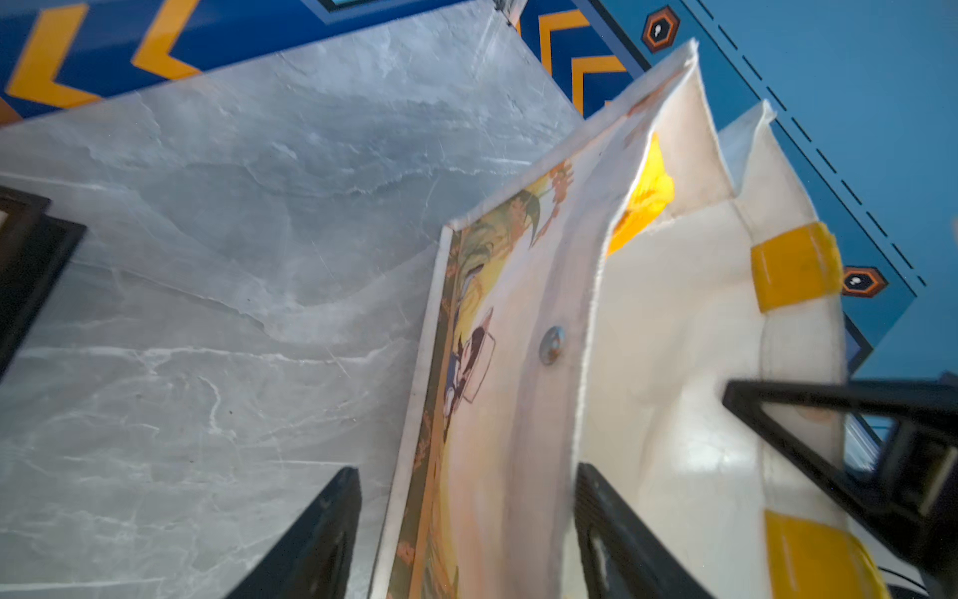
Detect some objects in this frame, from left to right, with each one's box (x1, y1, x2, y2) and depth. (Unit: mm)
1. yellow object: [131, 0, 201, 79], 294 mm
2. yellow object: [571, 55, 626, 115], 534 mm
3. yellow object: [751, 222, 843, 313], 194 mm

